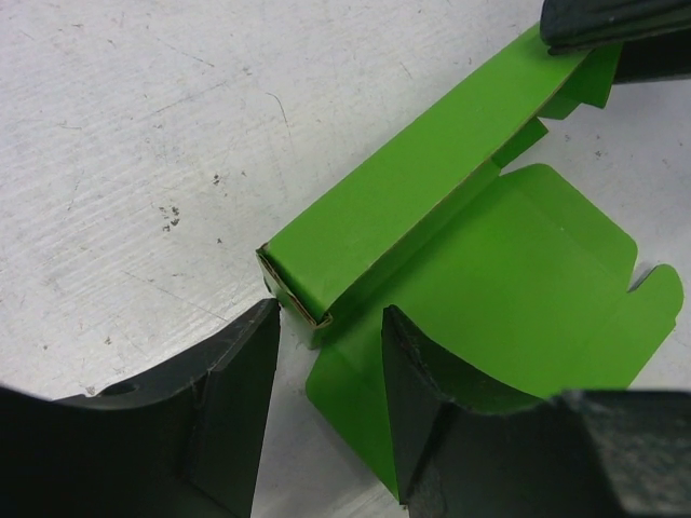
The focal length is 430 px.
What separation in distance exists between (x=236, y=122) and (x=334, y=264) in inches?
4.73

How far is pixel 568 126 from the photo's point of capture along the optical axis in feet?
0.717

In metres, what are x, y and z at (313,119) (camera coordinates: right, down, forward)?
(-0.014, -0.069, 0.201)

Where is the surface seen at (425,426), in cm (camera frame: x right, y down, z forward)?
(1.3, 2.5, 6.6)

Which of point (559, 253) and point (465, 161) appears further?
point (559, 253)

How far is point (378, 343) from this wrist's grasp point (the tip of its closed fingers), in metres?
0.038

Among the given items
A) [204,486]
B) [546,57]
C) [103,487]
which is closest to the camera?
[103,487]

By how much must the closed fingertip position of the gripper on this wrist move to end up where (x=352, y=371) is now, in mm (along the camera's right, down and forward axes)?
(9, 27, 24)

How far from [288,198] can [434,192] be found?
0.299 ft

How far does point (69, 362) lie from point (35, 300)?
2.9 centimetres

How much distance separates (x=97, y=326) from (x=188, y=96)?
0.110 metres

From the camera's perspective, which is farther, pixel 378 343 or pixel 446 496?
pixel 378 343

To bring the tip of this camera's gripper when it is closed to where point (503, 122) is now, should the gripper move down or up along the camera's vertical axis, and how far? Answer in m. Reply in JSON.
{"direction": "up", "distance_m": 0.058}

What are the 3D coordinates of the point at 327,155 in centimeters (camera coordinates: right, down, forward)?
(-0.7, -5.0, 19.8)

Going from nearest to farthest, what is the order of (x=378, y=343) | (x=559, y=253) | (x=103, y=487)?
(x=103, y=487) < (x=378, y=343) < (x=559, y=253)

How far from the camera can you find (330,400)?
17.0 cm

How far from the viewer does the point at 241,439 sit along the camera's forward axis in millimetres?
99

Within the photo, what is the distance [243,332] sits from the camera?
109 mm

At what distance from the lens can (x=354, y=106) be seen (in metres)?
0.206

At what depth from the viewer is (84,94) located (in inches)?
7.48

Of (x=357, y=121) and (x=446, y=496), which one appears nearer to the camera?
(x=446, y=496)

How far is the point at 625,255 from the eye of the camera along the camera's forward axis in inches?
7.99

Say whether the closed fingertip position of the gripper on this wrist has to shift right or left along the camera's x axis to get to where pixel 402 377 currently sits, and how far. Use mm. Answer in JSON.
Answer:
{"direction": "right", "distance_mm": 18}

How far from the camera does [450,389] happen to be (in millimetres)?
76

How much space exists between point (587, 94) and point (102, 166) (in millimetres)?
198

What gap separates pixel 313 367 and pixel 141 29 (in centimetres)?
17.8

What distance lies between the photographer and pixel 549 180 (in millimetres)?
208
